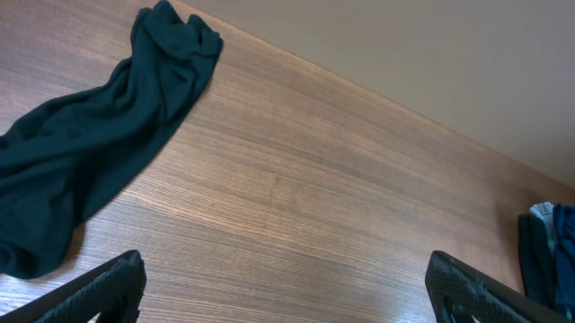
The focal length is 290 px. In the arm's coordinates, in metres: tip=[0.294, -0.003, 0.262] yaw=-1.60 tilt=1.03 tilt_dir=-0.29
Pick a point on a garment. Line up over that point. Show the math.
Garment: pixel (78, 146)
Where the gripper would land: (186, 307)
Gap right in the picture ≈ -0.139 m
Gap up in the picture ≈ 0.143 m
Picture right, in the arm's axes = (cos(yaw), sin(yaw)) = (cos(-1.60), sin(-1.60)) = (-0.029, -1.000)
Picture up, in the arm's axes = (-sin(yaw), cos(yaw)) = (1.000, -0.029)
Move = gap right × picture right + gap up × picture up = -0.139 × (-0.029, -1.000) + 0.143 × (1.000, -0.029) = (0.147, 0.135) m
Goal = tip + move = (0.294, -0.003) + (0.147, 0.135) = (0.441, 0.132) m
Distance to move = √(0.147² + 0.135²) = 0.200 m
Lined up to begin with (within 0.02 m)? 0.200 ≥ 0.02, so no
